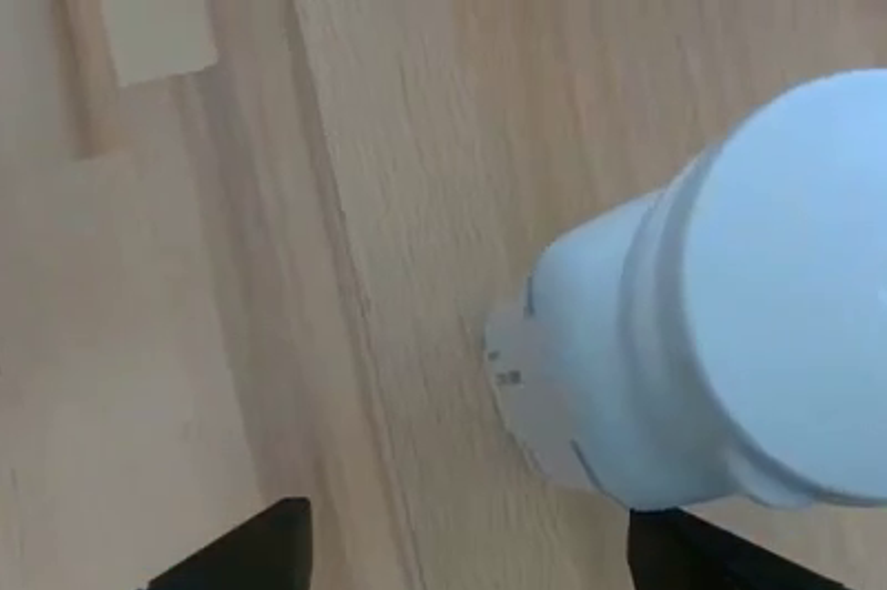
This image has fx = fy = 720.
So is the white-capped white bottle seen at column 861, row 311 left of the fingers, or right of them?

right

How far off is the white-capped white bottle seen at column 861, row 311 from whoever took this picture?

6.5 centimeters

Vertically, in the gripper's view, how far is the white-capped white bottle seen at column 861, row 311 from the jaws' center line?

up by 4.1 centimeters

